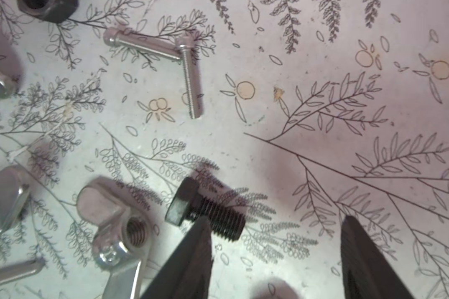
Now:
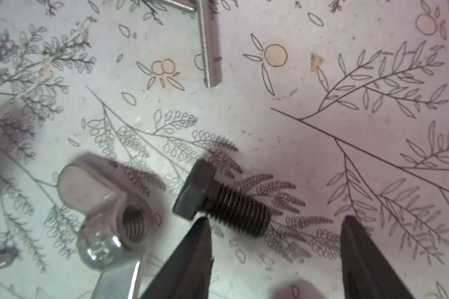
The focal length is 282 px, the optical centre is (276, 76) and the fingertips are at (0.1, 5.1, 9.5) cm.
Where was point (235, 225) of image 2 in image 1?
[218, 232]
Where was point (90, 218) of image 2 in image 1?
[101, 228]
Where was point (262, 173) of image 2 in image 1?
[240, 187]
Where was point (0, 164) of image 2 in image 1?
[32, 188]
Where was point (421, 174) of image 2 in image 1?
[370, 182]
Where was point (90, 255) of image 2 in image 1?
[102, 258]
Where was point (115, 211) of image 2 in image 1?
[121, 221]
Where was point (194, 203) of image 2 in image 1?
[180, 214]
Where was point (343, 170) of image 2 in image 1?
[306, 181]
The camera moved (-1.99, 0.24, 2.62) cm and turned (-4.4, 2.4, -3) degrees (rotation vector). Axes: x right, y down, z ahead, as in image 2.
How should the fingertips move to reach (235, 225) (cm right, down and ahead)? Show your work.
Match in image 1: (218, 232)
Lens distortion: small
With the camera's turn undone = (218, 232) rotated by (4.4, -2.4, 3) degrees = (201, 203)
Disparity in x = 201 - 235 = -34 px
Pixels from centre = 201 - 276 = -75 px
Depth = (focal length * move right - pixels from centre * move ahead) / disparity = (282 * (-1.99) - (-75) * 2.62) / (-34) = (-561.18 - (-196.5)) / (-34) = -364.68 / (-34) = 10.7 cm
Right of the camera ~ -1.6 cm
Down from the camera ~ 5.3 cm
From the fingertips = (right, down, depth) - fingertips = (-1.6, 5.3, 10.7) - (0.1, 5.1, 9.5) = (-1.7, 0.2, 1.2) cm
Would the fingertips close on that exact spot? maybe
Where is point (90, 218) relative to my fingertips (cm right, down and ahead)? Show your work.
Match in image 1: (101, 228)
Lens distortion: small, but non-square pixels can throw off triangulation
Depth ~ 9.8 cm
Right of the camera ~ -6.5 cm
Down from the camera ~ 4.6 cm
From the fingertips = (right, down, depth) - fingertips = (-6.5, 4.6, 9.8) - (0.1, 5.1, 9.5) = (-6.6, -0.5, 0.3) cm
Would the fingertips close on that exact spot? no
